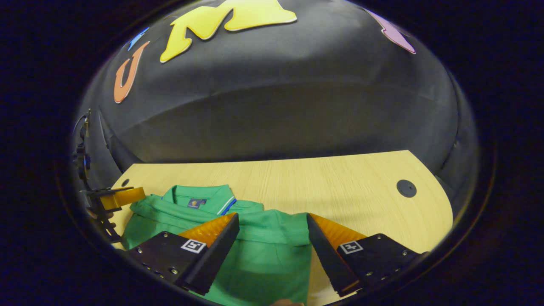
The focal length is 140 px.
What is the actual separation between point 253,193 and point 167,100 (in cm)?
32.6

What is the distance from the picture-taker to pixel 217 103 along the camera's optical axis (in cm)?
25.0

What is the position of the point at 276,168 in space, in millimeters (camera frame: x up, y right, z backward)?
(-30, 7, -295)

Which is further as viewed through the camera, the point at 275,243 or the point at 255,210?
the point at 255,210

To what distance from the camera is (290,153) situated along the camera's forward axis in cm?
33.1

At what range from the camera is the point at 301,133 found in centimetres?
29.4

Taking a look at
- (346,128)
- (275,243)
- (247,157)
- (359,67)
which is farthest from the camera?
(247,157)

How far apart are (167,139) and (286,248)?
41.7 cm

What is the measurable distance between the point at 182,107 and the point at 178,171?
0.671 feet

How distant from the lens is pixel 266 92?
0.772 ft

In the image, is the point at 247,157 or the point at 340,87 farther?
the point at 247,157

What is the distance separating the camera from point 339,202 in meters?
0.194

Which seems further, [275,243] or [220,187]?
[220,187]

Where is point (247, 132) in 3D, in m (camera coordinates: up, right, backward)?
(0.059, -0.055, -0.295)

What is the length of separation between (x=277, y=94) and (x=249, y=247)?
0.291 meters

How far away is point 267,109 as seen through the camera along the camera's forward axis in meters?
0.259

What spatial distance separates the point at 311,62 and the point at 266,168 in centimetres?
26.9

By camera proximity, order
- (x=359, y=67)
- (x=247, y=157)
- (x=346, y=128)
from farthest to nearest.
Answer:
(x=247, y=157) → (x=346, y=128) → (x=359, y=67)

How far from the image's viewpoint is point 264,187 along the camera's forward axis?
0.822 ft

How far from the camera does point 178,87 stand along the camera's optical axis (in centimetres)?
21.8

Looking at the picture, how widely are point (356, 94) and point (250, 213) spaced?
0.326m

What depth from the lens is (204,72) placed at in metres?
0.204

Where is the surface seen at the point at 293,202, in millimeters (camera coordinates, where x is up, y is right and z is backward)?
(-86, 33, -212)
